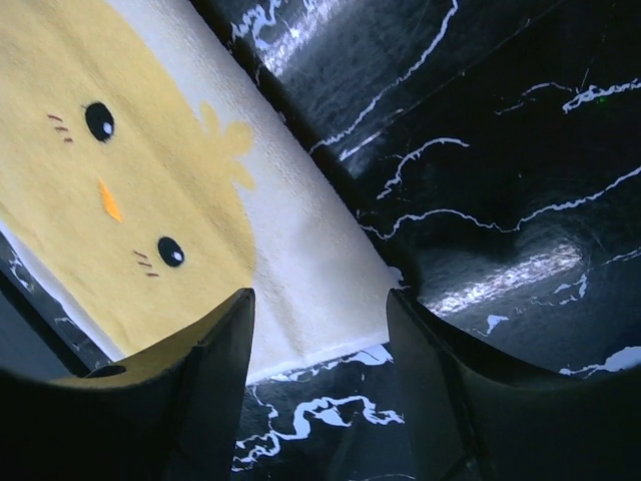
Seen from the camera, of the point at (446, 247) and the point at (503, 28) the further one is the point at (446, 247).
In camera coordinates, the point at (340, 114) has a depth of 152 mm.
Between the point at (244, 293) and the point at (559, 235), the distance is 114 mm.
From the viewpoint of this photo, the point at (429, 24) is 128 mm away.
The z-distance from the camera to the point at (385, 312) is 173 mm.
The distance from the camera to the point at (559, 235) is 139 mm.
